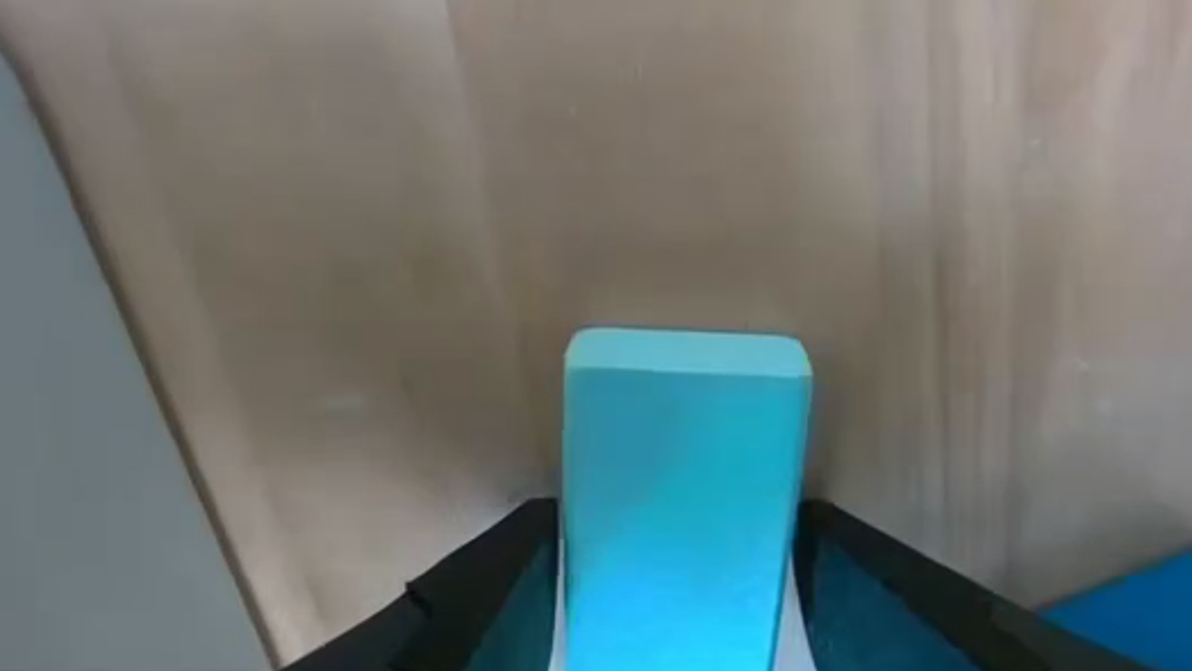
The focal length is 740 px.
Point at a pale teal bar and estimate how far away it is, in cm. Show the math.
Location: (683, 560)
Edges: (563, 568), (785, 575)
Span in the image = sqrt((785 - 563)^2 + (575 - 568)^2) = 222 px
Actual span: about 2.9 cm
Distance = focal length * actual span / span in the image = 740 * 2.9 / 222 = 9.7 cm
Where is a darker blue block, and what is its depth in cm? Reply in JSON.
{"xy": [1163, 626], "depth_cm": 9.8}
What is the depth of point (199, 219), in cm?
9.1
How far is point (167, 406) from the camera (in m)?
0.103
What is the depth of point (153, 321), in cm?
9.7
